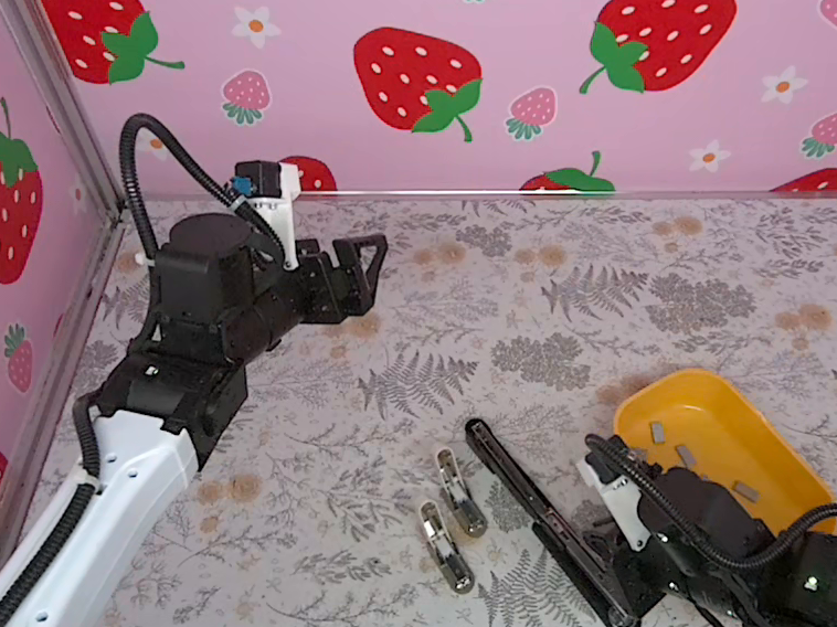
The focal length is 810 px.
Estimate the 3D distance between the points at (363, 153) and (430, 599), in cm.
64.1
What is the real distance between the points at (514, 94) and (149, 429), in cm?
76.4
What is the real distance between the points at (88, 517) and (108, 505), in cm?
1.3
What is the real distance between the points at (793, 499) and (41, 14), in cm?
107.8
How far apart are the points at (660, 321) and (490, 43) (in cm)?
43.9
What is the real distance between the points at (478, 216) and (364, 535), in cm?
50.9
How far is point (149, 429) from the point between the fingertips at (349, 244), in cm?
29.8
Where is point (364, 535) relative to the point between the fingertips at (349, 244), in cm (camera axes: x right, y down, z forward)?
0.0, 32.2, 13.1
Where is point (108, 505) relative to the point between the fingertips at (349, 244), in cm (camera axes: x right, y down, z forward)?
-10.7, 16.7, -29.0
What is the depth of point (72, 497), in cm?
48.3
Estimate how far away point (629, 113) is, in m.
1.153
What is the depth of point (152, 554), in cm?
89.2
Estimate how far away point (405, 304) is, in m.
1.112
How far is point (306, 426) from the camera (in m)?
0.995
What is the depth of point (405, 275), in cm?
114.9
